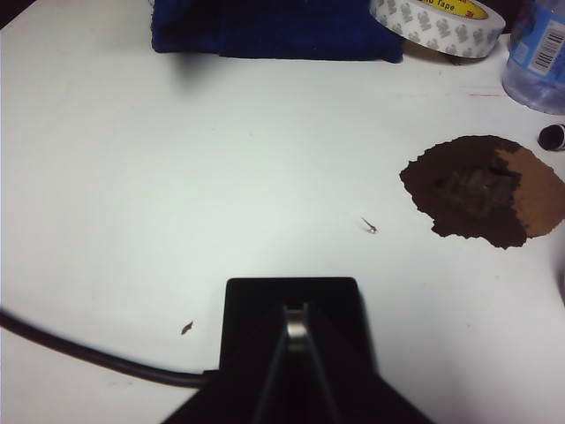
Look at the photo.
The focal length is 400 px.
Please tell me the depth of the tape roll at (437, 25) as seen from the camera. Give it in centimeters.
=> approx. 32.8 cm
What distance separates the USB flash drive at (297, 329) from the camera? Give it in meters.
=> approx. 0.087 m
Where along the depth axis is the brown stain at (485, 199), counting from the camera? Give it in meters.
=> approx. 0.233 m
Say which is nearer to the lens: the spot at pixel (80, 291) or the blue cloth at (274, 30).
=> the spot at pixel (80, 291)
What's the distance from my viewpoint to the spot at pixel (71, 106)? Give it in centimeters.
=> approx. 28.3 cm
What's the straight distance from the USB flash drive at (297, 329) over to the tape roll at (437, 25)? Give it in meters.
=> approx. 0.322 m
